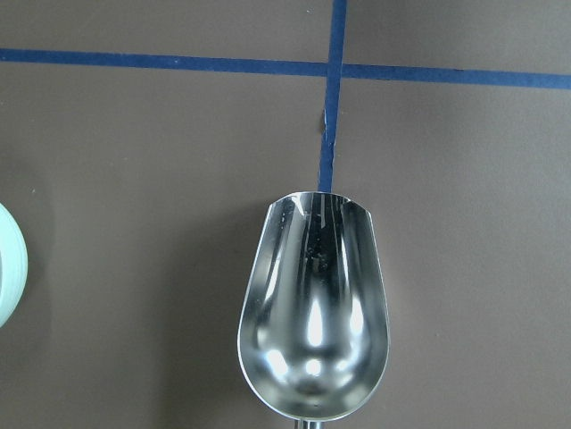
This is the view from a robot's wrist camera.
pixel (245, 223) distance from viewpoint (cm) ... 30.5
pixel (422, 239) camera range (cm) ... 29.4
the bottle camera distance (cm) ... bottle not visible
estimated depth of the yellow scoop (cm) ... can't see any yellow scoop
